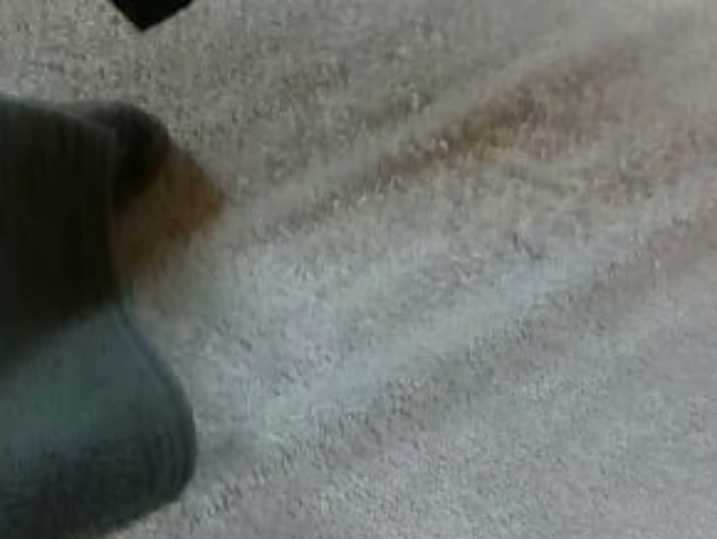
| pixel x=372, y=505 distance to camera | 0.383 m |
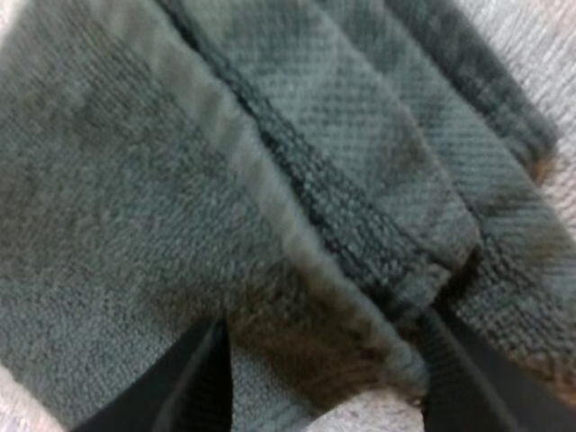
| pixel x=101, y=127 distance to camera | 0.147 m |
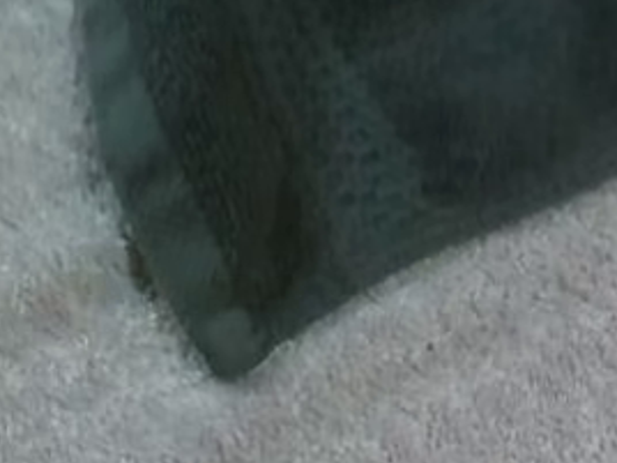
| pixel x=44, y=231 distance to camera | 0.305 m |
